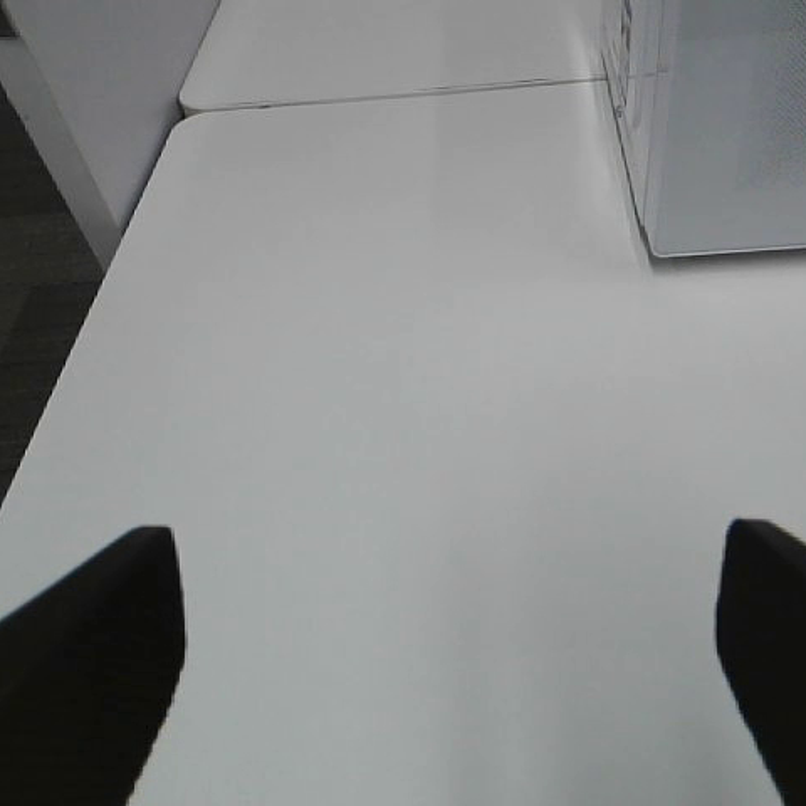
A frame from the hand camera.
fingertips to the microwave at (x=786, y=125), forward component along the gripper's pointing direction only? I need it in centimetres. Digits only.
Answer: 34
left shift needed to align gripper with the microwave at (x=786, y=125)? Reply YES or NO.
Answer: NO
